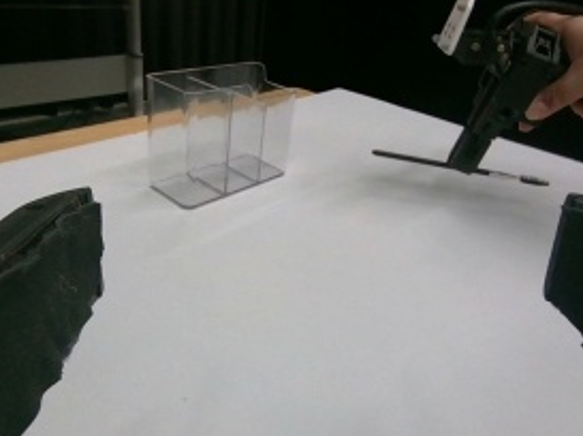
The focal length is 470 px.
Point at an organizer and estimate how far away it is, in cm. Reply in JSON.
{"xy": [218, 110], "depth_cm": 37.4}
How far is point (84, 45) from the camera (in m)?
2.121
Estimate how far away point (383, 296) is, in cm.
32.0
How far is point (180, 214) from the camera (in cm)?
38.7
